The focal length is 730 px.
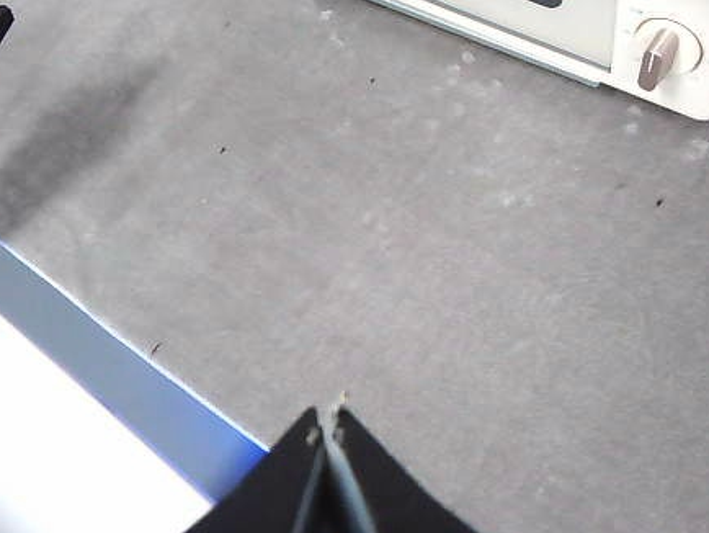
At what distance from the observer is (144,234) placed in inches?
20.82

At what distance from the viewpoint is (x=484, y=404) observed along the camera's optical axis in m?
0.421

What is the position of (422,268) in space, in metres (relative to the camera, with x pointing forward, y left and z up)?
(0.466, -0.043, -0.002)

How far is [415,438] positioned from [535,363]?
0.264 ft

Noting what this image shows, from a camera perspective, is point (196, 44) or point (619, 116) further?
point (196, 44)

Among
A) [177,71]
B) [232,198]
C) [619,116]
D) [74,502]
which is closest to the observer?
[74,502]

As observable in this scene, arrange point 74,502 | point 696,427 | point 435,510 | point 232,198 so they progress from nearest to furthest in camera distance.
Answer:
point 435,510 < point 696,427 < point 74,502 < point 232,198

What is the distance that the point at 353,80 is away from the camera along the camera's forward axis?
54.2 cm

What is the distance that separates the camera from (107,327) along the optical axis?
1.653 feet

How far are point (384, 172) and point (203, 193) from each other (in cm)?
13.4

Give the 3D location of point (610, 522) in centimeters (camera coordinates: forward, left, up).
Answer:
(38.2, -13.1, -13.1)

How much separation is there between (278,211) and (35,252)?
19.2 cm

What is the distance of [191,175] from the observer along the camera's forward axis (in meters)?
0.541

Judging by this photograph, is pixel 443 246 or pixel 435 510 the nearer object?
pixel 435 510

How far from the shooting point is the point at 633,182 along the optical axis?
457mm

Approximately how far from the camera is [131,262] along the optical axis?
52.2cm

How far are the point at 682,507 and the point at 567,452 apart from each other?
59mm

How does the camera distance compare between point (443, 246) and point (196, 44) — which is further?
point (196, 44)

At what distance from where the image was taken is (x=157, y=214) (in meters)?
0.534

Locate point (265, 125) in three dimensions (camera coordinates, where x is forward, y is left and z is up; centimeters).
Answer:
(54.5, 6.6, 10.5)

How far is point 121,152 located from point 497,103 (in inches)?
11.18

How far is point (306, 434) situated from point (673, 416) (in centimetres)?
33.5

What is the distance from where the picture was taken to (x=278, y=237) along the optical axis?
50.2cm
